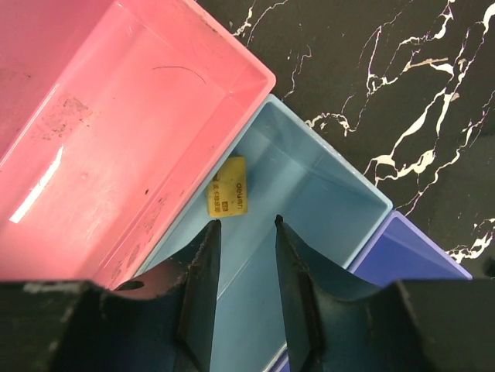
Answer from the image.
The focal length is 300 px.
- Please report the distance between the fingertips and the blue bin near (309, 201). No need to be exact. Tell me briefly.
- The gap from the gripper tips to the blue bin near (309, 201) is around 2in.
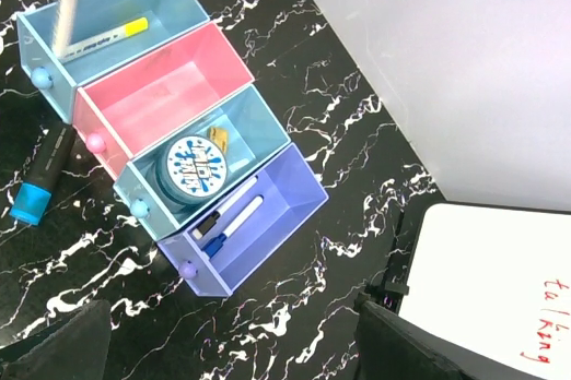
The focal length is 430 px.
- Please report the distance between the fingertips and the purple bin near (247, 222). No need to be exact. Tell me briefly.
- The gap from the gripper tips to the purple bin near (247, 222) is around 14in.
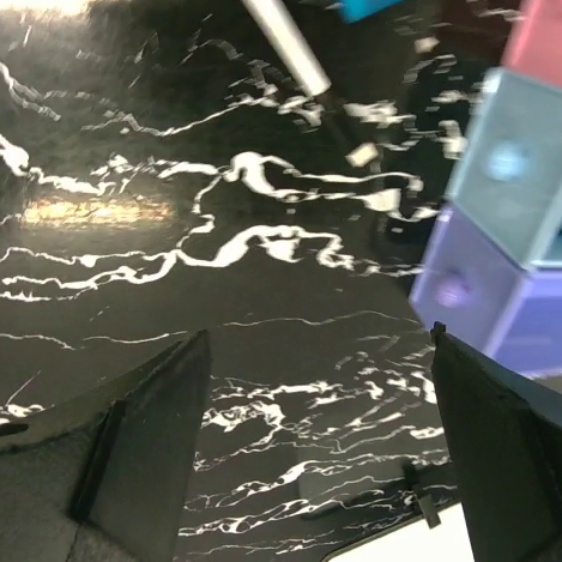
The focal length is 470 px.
- Please report the distance between the fingertips and the blue bin near (536, 165). No need to be exact. Tell me briefly.
- The gap from the gripper tips to the blue bin near (536, 165) is around 5in.
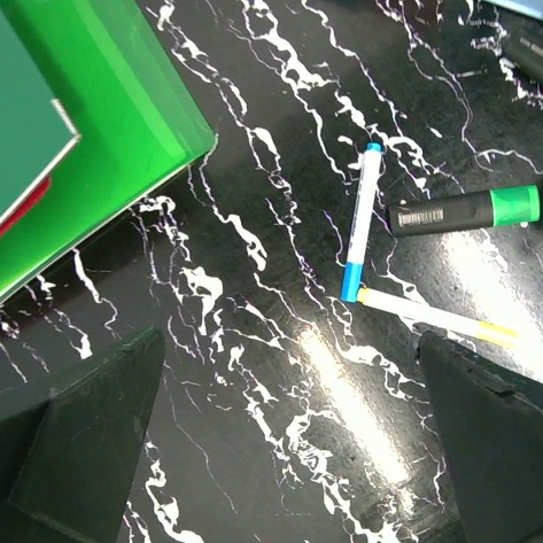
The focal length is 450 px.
- Please report the distance between the fingertips and the blue-capped marker. No need to be exact. Tell me briefly.
- The gap from the gripper tips to the blue-capped marker is around 8in.
